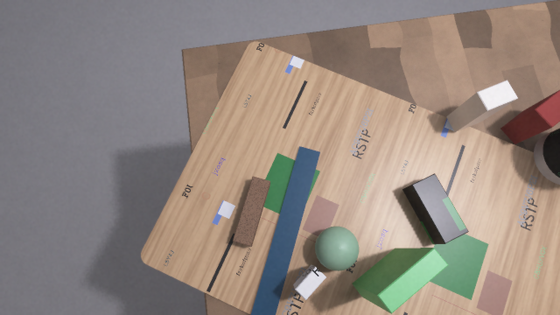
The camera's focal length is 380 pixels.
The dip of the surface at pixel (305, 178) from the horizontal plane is 0 deg.
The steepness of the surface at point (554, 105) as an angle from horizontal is 0 deg.
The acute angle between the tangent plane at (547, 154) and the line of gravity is 0 deg.
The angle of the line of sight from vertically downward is 14 deg.
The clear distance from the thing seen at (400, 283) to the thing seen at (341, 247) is 1.7 centimeters.
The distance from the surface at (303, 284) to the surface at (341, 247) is 5.0 centimeters.
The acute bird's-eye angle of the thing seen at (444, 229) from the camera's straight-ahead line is 25 deg.
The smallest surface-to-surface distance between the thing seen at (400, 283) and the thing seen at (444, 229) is 3.4 centimeters.
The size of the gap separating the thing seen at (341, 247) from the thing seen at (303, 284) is 0.7 centimeters.
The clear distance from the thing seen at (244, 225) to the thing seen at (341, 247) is 6.1 centimeters.
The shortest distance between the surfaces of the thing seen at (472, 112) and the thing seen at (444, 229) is 6.5 centimeters.
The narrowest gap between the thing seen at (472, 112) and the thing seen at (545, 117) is 2.3 centimeters.
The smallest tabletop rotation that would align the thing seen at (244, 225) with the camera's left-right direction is 74 deg.
